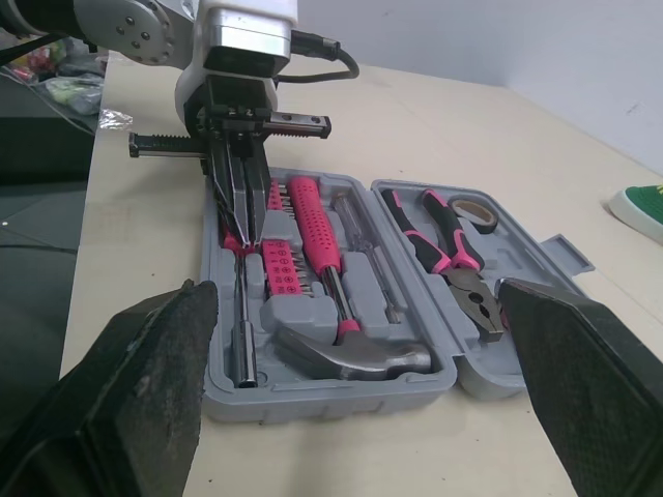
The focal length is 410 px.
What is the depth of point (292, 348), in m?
0.192
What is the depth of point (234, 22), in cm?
19.0
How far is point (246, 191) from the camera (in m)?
0.236
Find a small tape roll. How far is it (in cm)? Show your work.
Location: (484, 217)
Opposite edges: (453, 199), (495, 227)
Apparent size = √((495 − 453)² + (227 − 199)²) = 50 px
True size ≈ 4.3 cm
Distance = focal length × true size / apparent size = 410 × 4.3 / 50 = 35.3 cm
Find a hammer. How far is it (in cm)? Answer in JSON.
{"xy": [355, 357], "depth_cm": 19.0}
